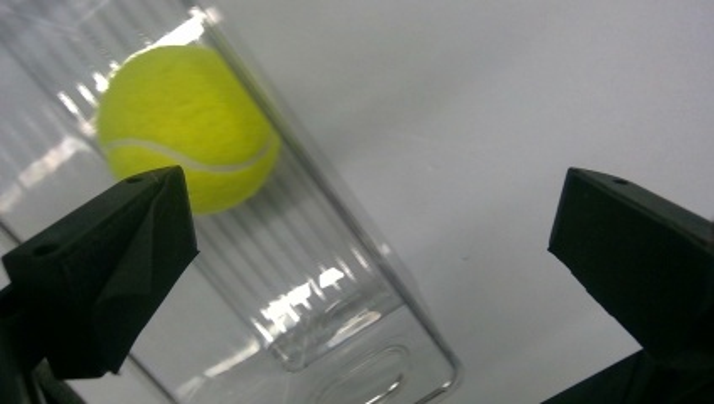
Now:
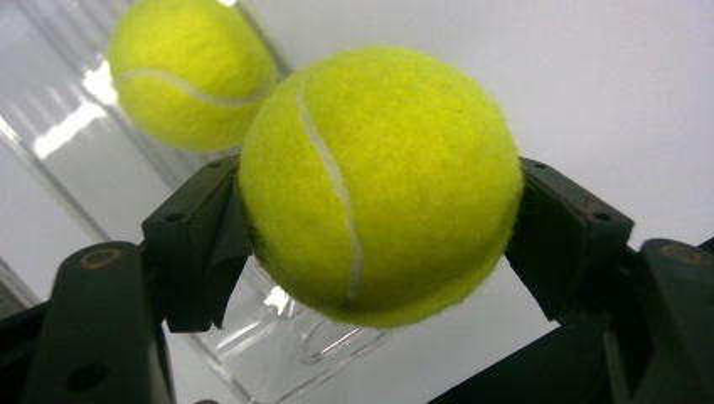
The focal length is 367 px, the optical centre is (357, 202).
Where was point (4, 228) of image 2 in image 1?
out of view
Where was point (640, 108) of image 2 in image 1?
[671, 148]
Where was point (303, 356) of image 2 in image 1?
out of view
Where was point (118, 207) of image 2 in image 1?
hidden
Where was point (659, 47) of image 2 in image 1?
[692, 83]
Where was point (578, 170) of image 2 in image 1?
hidden
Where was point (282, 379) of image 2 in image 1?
out of view
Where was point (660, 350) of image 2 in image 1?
on the gripper
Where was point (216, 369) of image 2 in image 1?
out of view
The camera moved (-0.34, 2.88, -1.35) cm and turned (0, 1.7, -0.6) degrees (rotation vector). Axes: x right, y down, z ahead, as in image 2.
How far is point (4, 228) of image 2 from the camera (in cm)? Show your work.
In image 1: out of view, so can't triangulate
Depth ≈ 20.9 cm
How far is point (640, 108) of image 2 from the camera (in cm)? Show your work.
In image 1: (671, 148)
Lens distortion: small
With the camera's turn undone = (671, 148) rotated by (0, -1.7, 0.6) degrees = (653, 152)
Parallax in y = 152 - 108 = 44 px
Pixels from centre = 152 - 202 = -50 px
Depth = (focal length · move down - pixels from centre · move ahead) / parallax = (367 · 2.88 - (-50) · (-1.35)) / 44 = (1056.96 - 67.5) / 44 = 989.46 / 44 = 22.5 cm
